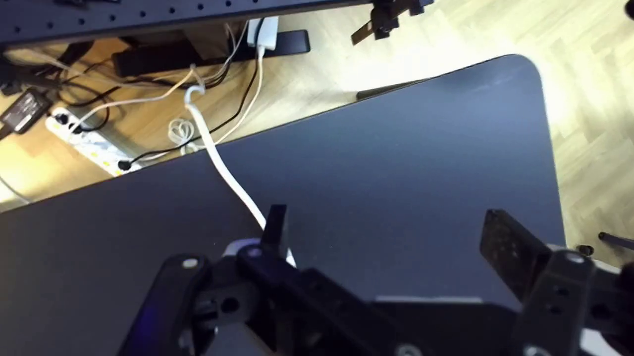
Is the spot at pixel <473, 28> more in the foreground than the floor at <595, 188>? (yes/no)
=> Yes.
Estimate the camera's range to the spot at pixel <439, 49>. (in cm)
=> 152.4 cm.
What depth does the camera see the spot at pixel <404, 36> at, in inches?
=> I'd estimate 58.4 in.
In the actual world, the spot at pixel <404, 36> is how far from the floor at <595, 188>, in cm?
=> About 126.1 cm, straight-line.
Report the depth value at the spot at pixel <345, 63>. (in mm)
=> 1449 mm from the camera.
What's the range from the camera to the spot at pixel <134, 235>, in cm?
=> About 48.2 cm.
